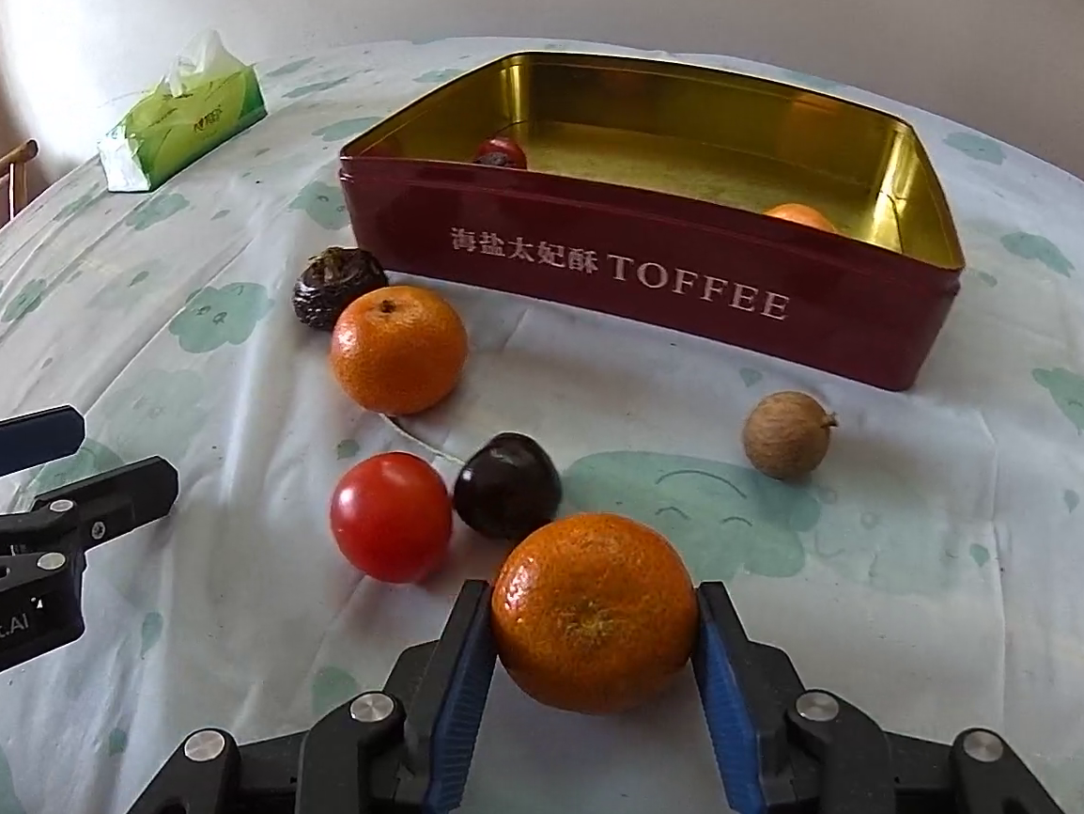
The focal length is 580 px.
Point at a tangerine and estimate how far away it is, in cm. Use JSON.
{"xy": [593, 599], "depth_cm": 10.1}
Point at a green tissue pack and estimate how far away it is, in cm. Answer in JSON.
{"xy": [207, 98], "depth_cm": 32.5}
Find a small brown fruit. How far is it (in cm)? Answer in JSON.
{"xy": [785, 437], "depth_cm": 14.7}
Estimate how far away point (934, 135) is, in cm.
36.7
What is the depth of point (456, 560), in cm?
14.4
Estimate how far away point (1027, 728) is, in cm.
11.0
